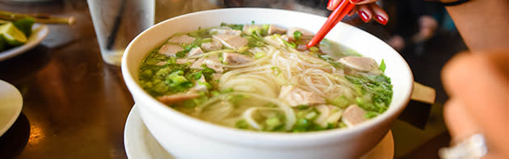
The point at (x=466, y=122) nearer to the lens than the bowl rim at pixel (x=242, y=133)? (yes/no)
yes

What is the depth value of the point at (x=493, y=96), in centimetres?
about 18.1cm

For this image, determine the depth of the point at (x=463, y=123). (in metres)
about 0.204m

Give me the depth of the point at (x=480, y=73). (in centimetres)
about 18.0cm

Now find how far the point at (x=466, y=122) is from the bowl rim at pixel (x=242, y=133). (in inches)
about 5.4in

